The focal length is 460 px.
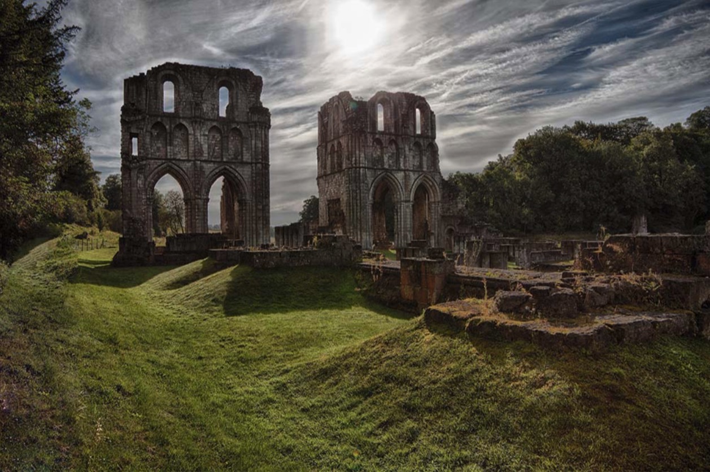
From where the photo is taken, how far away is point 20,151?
32.4ft

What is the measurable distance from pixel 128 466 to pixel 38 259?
13476 millimetres

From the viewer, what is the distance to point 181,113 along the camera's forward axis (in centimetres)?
2561

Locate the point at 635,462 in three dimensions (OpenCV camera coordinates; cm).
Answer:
(198, 159, 321)

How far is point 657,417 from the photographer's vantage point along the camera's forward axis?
140 inches

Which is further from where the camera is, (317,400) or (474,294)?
(474,294)

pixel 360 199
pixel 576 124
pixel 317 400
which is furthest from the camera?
pixel 576 124

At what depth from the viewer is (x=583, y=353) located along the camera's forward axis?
421 centimetres

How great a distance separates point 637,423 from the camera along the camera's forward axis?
350cm

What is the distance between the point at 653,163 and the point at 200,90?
37611 millimetres

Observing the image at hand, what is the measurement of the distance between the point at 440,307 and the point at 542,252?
13.0m

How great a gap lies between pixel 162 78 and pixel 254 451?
84.4 ft

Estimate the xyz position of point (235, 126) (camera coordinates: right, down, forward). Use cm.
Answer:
(-697, -636, 2652)

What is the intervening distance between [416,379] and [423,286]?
218 inches

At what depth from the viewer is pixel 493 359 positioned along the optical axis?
14.8 feet

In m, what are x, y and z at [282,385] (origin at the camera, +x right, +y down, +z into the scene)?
(-0.93, 1.92, 5.84)

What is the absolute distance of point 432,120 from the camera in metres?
33.3

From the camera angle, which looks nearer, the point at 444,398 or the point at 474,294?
the point at 444,398

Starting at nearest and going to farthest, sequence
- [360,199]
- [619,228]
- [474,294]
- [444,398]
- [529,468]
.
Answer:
[529,468] < [444,398] < [474,294] < [360,199] < [619,228]

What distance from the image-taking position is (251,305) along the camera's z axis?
1053 centimetres

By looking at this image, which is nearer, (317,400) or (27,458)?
(27,458)

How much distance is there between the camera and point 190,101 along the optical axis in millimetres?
25859

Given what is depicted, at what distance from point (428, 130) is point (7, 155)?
2726 cm
